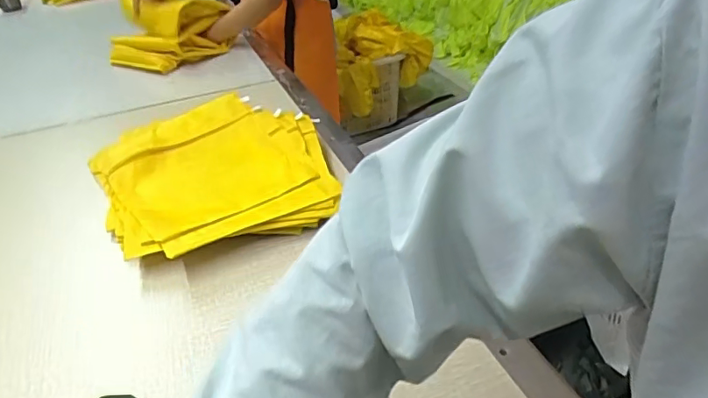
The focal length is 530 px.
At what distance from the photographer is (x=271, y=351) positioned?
0.31 m

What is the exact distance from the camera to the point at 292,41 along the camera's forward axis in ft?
5.99

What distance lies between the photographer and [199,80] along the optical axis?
4.936 feet

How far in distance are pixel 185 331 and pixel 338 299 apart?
1.315ft

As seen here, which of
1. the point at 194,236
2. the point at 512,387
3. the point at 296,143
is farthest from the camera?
the point at 296,143

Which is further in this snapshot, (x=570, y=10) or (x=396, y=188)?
(x=396, y=188)

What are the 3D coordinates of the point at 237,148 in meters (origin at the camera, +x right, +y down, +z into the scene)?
(-0.196, -0.085, 0.892)

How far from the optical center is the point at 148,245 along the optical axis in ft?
2.29

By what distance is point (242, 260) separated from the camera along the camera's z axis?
0.74 metres

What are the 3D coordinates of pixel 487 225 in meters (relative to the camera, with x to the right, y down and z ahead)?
(0.065, 0.013, 0.256)

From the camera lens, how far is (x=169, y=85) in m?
1.44

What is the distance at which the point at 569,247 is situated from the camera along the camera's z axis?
0.22 metres

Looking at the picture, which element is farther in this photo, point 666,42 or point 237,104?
point 237,104

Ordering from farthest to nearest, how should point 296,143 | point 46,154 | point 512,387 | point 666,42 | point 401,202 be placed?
point 46,154 → point 296,143 → point 512,387 → point 401,202 → point 666,42

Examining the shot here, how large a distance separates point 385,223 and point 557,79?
0.13 m

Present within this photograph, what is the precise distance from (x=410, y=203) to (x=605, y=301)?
10.7cm

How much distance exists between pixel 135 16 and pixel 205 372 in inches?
42.77

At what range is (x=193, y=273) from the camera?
0.71 m

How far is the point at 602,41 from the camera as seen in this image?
20.7 cm

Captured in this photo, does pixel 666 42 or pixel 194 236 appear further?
pixel 194 236

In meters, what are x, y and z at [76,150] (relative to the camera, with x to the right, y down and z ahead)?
(-0.555, -0.097, 1.060)

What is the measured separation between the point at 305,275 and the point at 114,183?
604 mm

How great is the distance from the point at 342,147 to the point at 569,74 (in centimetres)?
83.7
